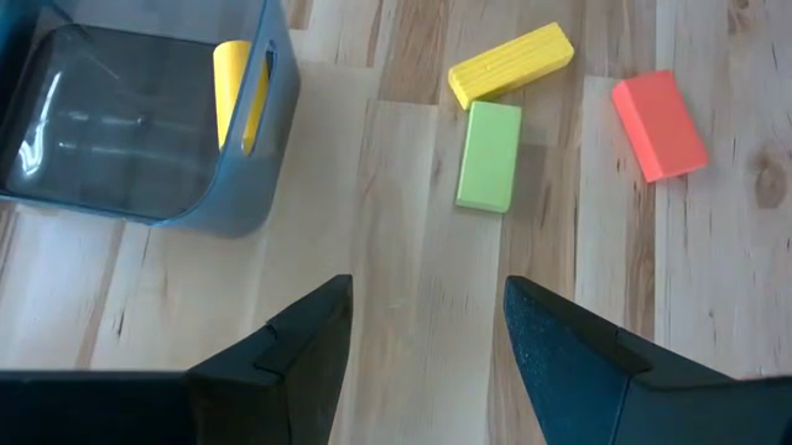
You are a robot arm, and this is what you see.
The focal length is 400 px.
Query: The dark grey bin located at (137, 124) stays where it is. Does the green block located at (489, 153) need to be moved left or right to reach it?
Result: left
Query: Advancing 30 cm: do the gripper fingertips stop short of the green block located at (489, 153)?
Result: nope
